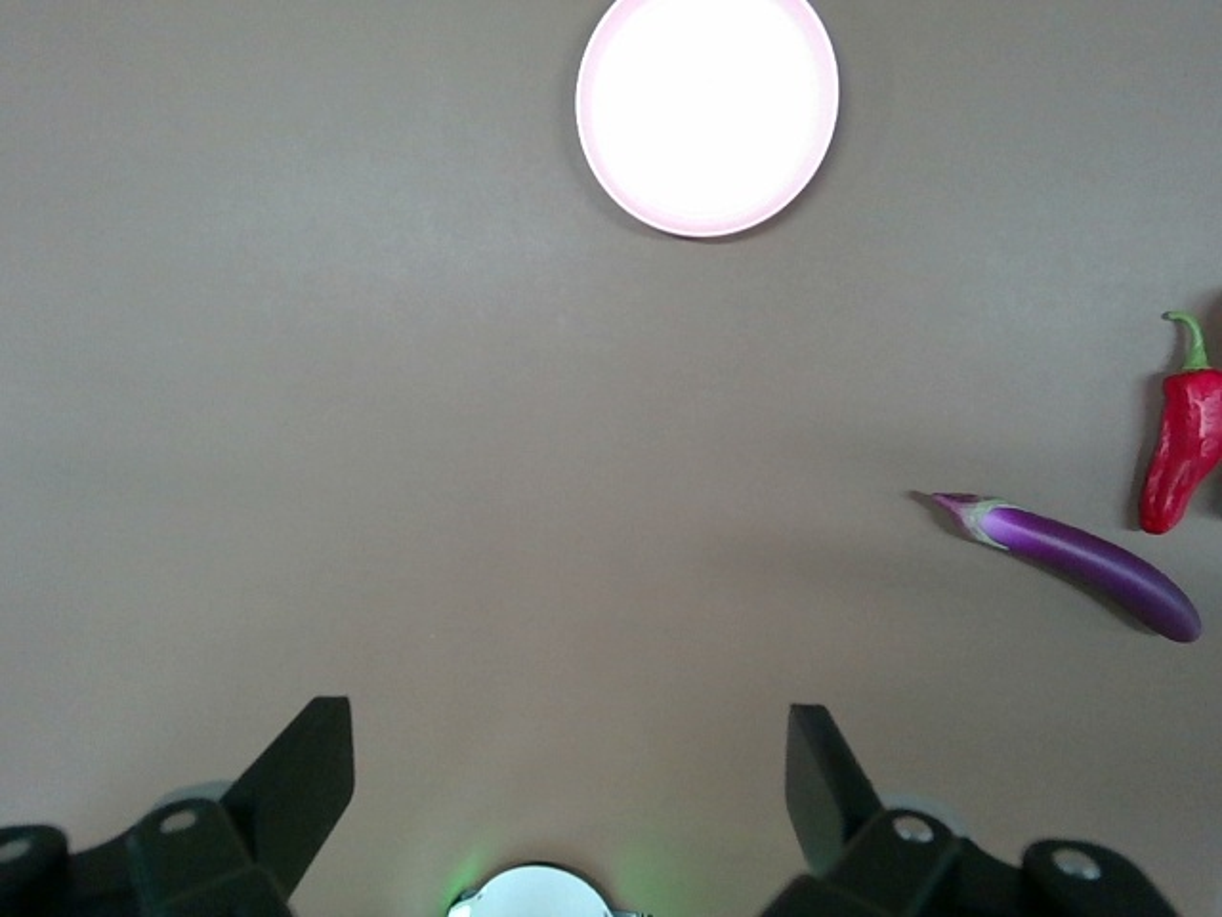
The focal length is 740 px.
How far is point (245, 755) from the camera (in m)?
0.730
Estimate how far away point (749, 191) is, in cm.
57.9
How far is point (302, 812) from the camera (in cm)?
12.8
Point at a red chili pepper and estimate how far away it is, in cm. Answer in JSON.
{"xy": [1190, 440], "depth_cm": 57.1}
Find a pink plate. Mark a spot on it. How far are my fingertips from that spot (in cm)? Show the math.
Where the fingertips would meet: at (570, 746), depth ≈ 16.4 cm
Pink plate: at (707, 96), depth ≈ 57.2 cm
Ahead = object depth - fingertip depth = 57.2 - 16.4 = 40.8 cm
Right of the fingertips ≈ 8.1 cm
Down from the fingertips ≈ -35.0 cm
Straight-line distance = √(ahead² + right² + down²) = √(40.8² + 8.1² + (-35.0)²) = 54.4 cm
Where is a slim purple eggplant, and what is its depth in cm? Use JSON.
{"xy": [1041, 539], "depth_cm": 58.7}
